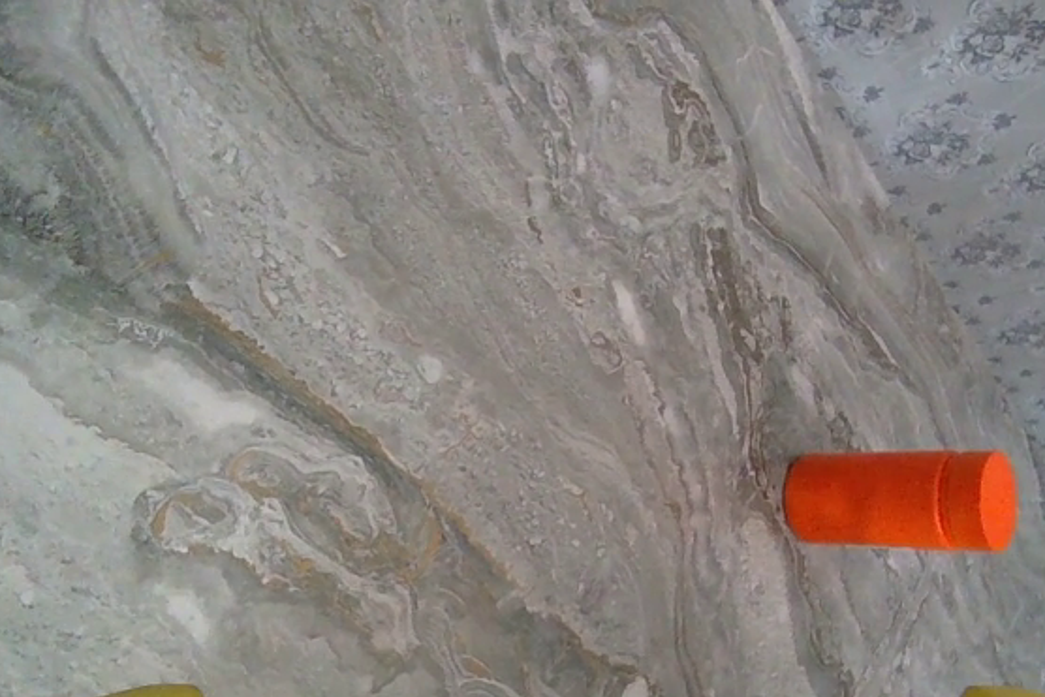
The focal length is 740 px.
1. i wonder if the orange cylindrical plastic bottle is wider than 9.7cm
no
